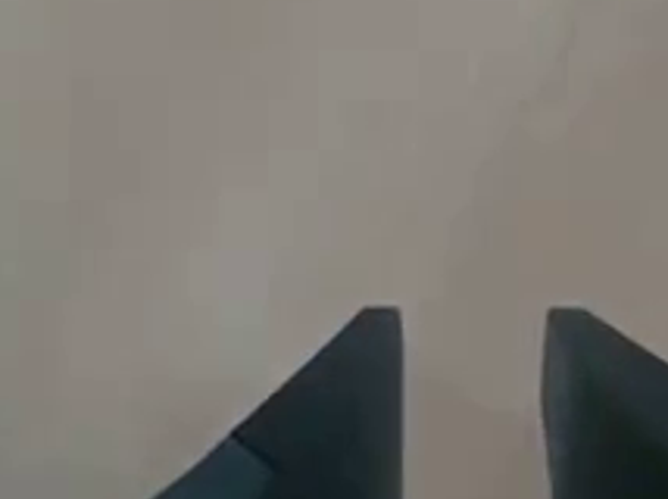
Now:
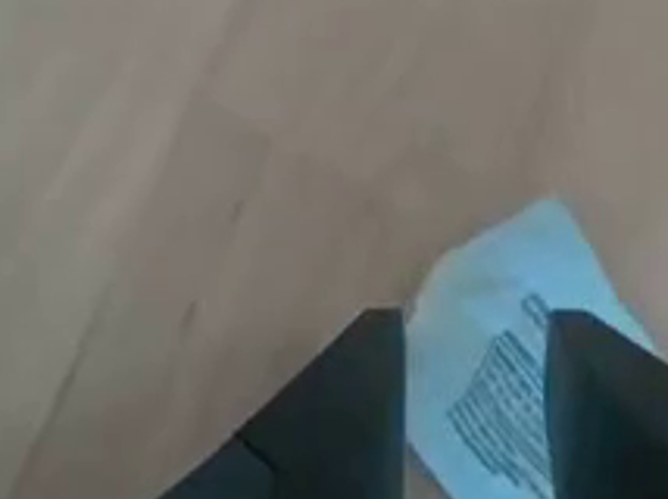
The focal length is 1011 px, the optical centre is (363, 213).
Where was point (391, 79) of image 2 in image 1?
hidden
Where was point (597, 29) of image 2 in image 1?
out of view
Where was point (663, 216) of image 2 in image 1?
out of view
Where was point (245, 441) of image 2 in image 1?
on the gripper
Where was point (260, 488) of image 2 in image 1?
on the gripper
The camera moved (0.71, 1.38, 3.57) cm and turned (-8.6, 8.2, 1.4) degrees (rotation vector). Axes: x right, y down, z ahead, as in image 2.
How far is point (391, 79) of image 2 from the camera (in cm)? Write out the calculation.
Match in image 1: hidden, so can't triangulate
Depth ~ 12.2 cm
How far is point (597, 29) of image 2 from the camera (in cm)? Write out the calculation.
Match in image 1: out of view, so can't triangulate
Depth ~ 14.2 cm
